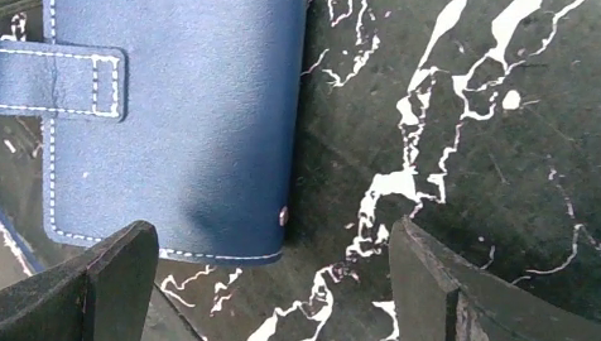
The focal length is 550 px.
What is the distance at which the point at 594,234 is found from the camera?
130 mm

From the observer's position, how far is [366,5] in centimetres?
15.5

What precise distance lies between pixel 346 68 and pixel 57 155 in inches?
3.65

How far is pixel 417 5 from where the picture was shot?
0.15m

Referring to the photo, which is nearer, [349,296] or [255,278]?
[349,296]

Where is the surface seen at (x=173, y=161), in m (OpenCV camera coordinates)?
(-0.038, -0.003, 0.164)

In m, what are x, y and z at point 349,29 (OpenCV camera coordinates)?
(0.014, -0.041, 0.160)

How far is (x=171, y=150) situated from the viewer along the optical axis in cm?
16.4

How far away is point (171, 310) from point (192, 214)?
0.276 ft

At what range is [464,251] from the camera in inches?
5.90

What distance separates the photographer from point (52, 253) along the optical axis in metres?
0.28

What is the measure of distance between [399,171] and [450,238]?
23 millimetres

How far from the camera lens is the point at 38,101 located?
0.530ft

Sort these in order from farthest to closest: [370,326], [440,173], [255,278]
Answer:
[255,278] > [370,326] > [440,173]

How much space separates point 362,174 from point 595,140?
0.207 feet

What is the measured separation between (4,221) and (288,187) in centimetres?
21.3

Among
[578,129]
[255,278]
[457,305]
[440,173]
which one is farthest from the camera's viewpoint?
[255,278]

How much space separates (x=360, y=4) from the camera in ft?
0.51

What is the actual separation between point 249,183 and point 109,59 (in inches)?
2.14

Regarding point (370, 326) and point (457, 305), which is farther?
point (370, 326)

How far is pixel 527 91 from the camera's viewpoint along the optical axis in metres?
0.13

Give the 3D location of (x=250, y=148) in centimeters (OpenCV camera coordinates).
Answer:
(-1.5, -0.7, 16.2)
